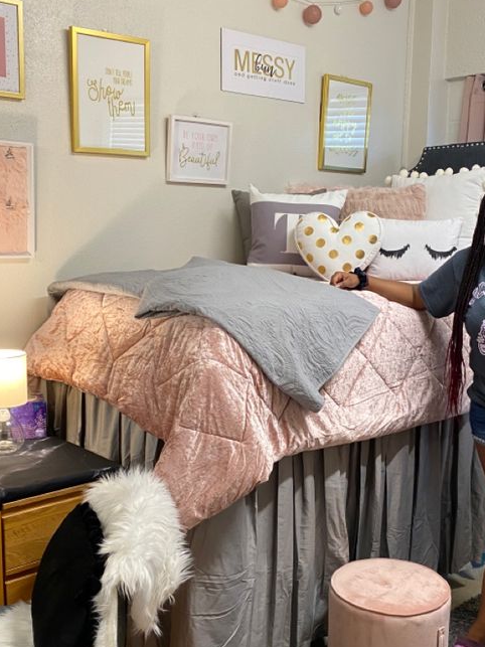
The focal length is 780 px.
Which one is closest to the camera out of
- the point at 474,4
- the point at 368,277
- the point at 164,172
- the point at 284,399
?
the point at 284,399

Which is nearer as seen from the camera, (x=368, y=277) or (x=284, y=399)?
(x=284, y=399)

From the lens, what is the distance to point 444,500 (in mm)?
2671

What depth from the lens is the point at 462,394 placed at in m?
2.50

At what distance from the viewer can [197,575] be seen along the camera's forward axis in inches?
73.2

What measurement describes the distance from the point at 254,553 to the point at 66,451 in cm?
60

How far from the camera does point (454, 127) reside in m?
3.75

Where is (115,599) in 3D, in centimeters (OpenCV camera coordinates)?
(-22, 48, 134)

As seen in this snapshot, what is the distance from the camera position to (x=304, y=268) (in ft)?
9.32

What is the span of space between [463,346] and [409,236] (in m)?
0.51

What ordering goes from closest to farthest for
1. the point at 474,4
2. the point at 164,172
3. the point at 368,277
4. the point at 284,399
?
1. the point at 284,399
2. the point at 368,277
3. the point at 164,172
4. the point at 474,4

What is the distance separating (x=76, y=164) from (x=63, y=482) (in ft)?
3.95

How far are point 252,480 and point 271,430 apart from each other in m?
0.16

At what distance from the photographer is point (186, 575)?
1618 mm

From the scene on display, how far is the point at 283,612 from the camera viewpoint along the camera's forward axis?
2108 millimetres

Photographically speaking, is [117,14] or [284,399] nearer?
[284,399]

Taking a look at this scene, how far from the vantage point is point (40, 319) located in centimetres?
265

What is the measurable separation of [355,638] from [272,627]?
0.86 ft

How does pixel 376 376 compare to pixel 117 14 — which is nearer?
pixel 376 376

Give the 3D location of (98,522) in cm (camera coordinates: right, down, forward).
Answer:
(-27, 37, 143)

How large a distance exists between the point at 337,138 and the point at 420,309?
1.35 metres

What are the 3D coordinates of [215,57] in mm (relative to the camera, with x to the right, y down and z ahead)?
(-99, -999, 3023)

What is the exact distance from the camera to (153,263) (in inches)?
116
